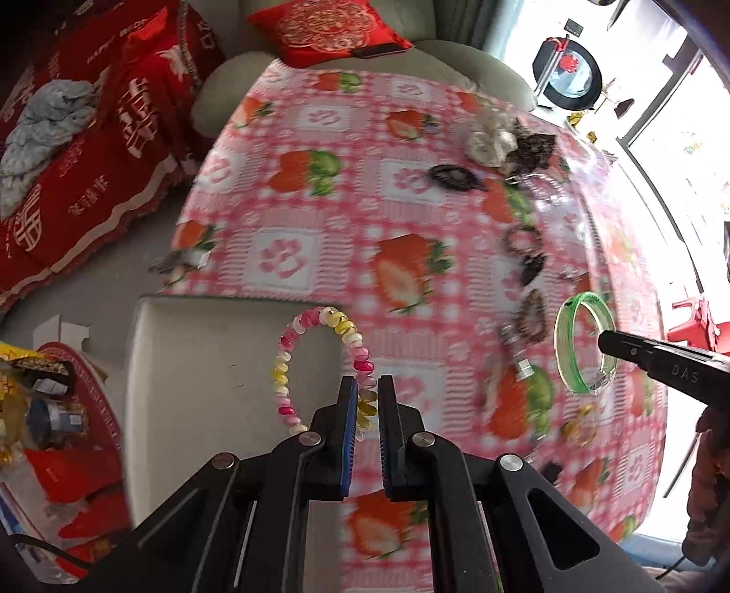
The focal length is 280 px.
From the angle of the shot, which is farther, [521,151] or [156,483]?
[521,151]

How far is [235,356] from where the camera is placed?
0.230 meters

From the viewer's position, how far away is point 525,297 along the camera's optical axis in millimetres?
275

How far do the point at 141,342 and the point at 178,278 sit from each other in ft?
0.271

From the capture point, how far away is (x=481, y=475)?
6.3cm

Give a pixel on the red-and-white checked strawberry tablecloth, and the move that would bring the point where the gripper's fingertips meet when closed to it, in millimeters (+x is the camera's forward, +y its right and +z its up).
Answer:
(319, 256), offset (139, -48, 89)

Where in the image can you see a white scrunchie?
[490,140]

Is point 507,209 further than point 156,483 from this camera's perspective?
Yes

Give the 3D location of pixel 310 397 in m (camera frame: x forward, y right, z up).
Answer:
(0.226, -0.048, -0.072)

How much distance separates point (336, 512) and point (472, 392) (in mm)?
165

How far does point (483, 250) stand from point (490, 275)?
1.21 inches

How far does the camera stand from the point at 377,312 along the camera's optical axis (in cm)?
25.8

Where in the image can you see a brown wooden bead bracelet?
(534, 314)

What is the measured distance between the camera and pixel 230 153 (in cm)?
30.2

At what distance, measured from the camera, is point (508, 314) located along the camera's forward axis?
268 mm

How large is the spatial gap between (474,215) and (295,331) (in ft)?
0.847

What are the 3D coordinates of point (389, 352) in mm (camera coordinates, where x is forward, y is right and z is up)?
(248, 19, -36)

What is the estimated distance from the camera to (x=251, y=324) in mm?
237

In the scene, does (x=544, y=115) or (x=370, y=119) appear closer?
(x=370, y=119)

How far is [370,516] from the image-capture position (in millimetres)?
204
